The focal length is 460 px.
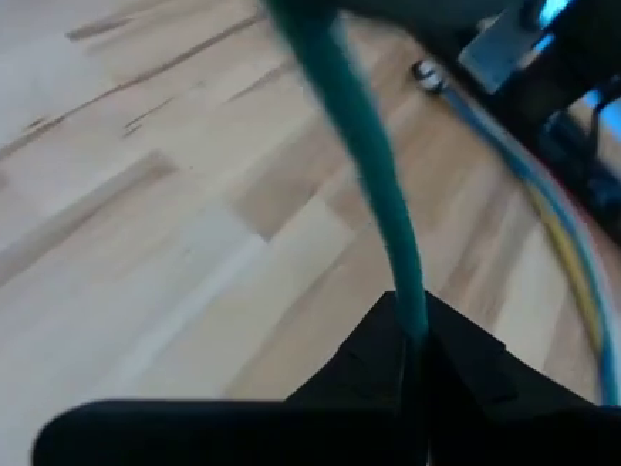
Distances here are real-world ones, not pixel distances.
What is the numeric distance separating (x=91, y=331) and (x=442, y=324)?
201 millimetres

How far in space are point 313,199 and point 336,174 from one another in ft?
0.103

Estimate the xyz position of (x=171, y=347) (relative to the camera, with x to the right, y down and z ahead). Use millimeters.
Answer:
(-71, 59, 244)

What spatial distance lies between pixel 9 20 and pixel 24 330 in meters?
0.182

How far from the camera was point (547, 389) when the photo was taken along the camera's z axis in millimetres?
58

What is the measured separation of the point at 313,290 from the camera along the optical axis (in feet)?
0.953

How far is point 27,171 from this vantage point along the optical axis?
0.823ft

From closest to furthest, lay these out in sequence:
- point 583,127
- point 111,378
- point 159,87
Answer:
point 111,378, point 159,87, point 583,127

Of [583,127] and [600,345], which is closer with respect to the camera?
[600,345]

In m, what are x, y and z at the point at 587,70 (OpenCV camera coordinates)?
(0.228, -0.134, 0.357)

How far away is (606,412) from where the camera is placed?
0.107 ft

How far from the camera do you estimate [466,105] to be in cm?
42.2

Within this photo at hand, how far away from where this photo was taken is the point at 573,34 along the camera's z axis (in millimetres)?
347

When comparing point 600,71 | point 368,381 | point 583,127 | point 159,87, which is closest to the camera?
point 368,381

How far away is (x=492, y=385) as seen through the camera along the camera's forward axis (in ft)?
0.195

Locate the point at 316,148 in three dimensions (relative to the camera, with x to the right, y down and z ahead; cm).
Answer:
(0.5, -6.2, 33.8)

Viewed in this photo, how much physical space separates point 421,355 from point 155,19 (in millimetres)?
321

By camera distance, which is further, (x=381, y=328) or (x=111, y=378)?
(x=111, y=378)

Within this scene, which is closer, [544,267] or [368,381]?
[368,381]

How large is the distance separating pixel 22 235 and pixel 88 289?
0.134 ft

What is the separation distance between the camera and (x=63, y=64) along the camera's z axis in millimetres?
283

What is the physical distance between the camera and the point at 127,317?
24.2 centimetres

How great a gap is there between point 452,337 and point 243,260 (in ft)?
0.702
